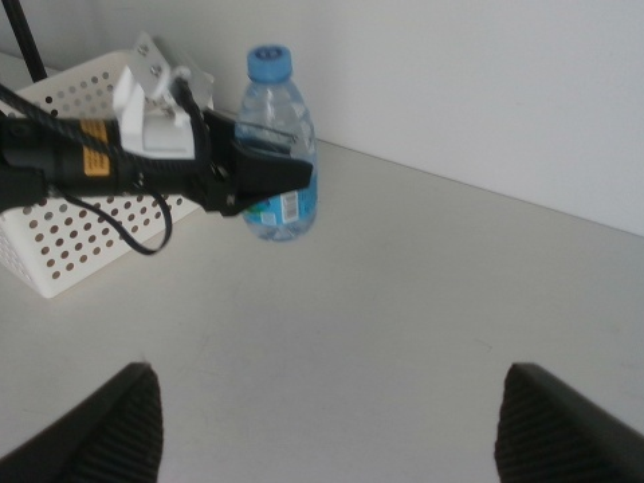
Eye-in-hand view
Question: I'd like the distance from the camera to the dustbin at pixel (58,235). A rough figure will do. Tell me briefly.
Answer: Roughly 567 millimeters.

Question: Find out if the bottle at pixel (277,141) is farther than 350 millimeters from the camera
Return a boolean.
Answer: True

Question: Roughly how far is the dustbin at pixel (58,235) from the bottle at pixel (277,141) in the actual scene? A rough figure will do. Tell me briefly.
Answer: Looks like 259 millimeters.

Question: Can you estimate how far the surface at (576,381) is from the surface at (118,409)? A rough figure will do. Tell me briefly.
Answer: It comes to 464 millimeters.

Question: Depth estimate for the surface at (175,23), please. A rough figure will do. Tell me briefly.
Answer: Close to 838 millimeters.

